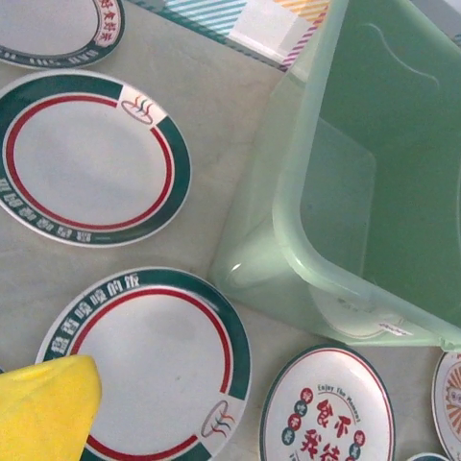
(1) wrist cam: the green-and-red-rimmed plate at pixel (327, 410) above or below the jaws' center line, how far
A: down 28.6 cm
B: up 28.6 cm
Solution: A
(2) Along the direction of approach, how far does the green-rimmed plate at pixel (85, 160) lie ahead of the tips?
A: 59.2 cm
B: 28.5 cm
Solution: B
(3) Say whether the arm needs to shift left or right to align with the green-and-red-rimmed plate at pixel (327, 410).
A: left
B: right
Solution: B
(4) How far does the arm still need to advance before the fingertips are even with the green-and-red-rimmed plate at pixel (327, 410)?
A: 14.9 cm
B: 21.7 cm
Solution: B
